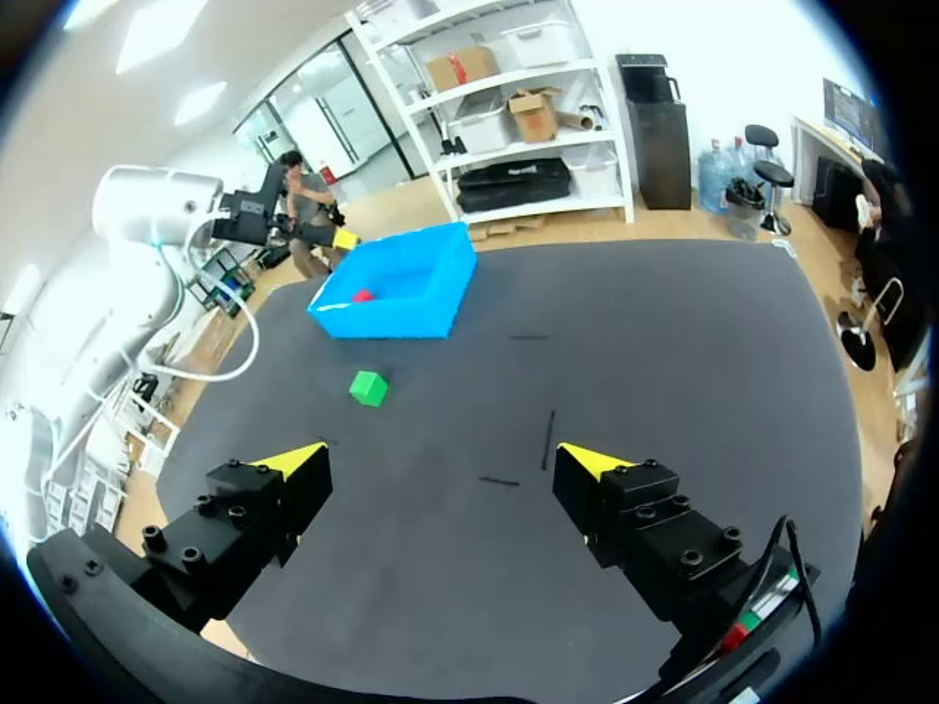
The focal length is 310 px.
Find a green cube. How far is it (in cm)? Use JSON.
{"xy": [368, 387], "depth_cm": 34.8}
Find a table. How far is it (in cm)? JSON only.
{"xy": [633, 367], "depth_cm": 26.7}
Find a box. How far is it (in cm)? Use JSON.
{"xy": [389, 320], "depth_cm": 39.5}
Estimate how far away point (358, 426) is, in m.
0.35
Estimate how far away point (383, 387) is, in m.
0.36
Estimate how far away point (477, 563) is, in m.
0.21
